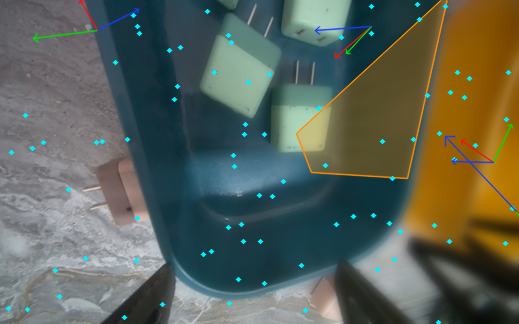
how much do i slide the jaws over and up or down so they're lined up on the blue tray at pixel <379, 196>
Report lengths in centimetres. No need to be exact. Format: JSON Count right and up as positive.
{"right_cm": 10, "up_cm": 0}
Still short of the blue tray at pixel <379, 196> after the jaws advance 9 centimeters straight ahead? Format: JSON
{"answer": false}
